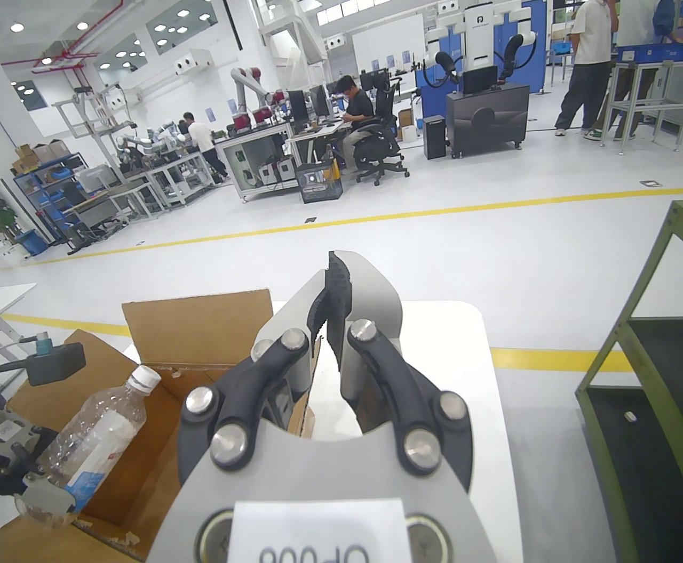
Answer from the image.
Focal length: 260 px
<question>Work out how far the surface at (x=349, y=83) is from the camera's viewpoint. Measure in m.</question>
<answer>2.72 metres</answer>
<question>the camera and the surface at (x=419, y=91) less than 3 metres apart?</question>
<answer>no</answer>
<question>How far is the surface at (x=110, y=214) from where the picture was taken? Measure in m.</question>
<answer>4.74 metres</answer>
<question>Judging by depth only, is the surface at (x=505, y=56) nearer to the viewer than the surface at (x=97, y=342)?</question>
<answer>no</answer>
